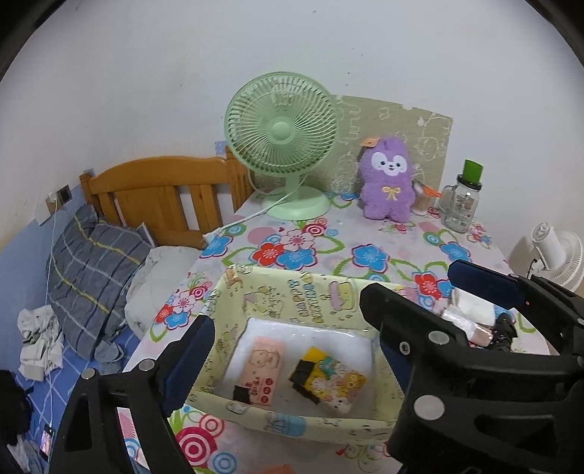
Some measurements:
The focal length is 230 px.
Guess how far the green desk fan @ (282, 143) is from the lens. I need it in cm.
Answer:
Roughly 39.4 centimetres.
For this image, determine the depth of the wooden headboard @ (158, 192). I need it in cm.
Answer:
I'd estimate 75.5 centimetres.
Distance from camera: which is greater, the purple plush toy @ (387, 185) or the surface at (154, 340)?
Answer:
I'd go with the purple plush toy @ (387, 185).
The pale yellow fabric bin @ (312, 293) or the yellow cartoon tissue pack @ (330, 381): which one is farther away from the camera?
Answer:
It's the pale yellow fabric bin.
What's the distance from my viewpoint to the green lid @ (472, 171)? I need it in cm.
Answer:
Roughly 41.0 centimetres from the viewpoint.
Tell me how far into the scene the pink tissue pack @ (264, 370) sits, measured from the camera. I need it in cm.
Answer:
Around 22.4 centimetres.
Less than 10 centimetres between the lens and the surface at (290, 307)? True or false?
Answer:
false
